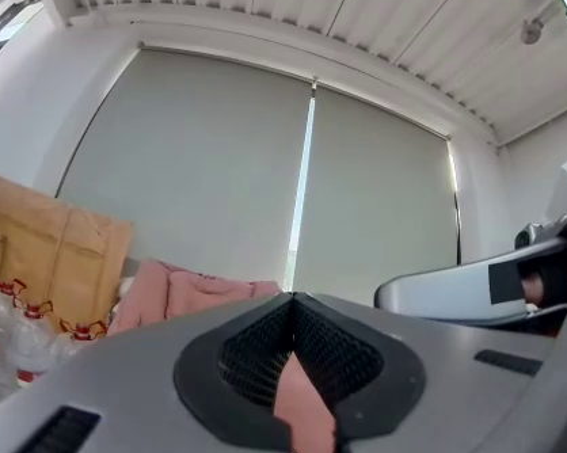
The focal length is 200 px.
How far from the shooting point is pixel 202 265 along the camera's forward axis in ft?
3.710

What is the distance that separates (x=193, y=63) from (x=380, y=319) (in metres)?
2.030

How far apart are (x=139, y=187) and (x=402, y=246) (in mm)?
1870

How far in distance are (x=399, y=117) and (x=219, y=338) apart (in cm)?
229.5

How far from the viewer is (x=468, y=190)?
1.592 meters

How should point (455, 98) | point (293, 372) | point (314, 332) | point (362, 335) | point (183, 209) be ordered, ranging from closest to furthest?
1. point (362, 335)
2. point (314, 332)
3. point (293, 372)
4. point (183, 209)
5. point (455, 98)

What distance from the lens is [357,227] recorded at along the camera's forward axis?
1376 millimetres

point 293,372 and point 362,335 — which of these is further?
point 293,372

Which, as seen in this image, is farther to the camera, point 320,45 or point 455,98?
point 455,98

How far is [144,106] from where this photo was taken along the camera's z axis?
46.68 inches

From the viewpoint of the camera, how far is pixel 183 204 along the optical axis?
115.9cm

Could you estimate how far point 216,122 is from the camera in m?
1.280

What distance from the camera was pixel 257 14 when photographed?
3.861 feet

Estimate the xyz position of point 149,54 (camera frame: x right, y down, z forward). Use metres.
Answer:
(-1.215, -1.462, 1.242)

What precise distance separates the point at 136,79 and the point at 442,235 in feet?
9.694

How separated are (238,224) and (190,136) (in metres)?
0.688

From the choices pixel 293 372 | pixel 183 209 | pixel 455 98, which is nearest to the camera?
pixel 293 372

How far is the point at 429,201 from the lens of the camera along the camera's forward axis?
158.8 centimetres

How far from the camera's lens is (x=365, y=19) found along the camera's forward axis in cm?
107.2

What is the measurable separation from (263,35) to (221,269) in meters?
1.795

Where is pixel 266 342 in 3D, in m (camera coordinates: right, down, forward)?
(-0.008, 0.055, 0.092)

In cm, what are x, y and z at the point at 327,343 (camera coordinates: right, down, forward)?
(1.9, 5.3, 8.6)
